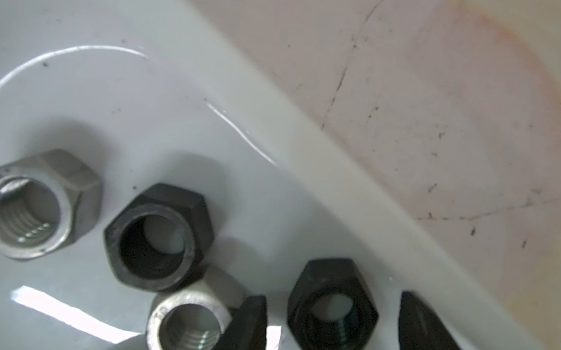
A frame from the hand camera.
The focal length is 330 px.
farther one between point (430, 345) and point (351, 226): Point (351, 226)
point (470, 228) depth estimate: 4.0 inches
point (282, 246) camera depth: 4.1 inches
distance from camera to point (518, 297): 4.2 inches
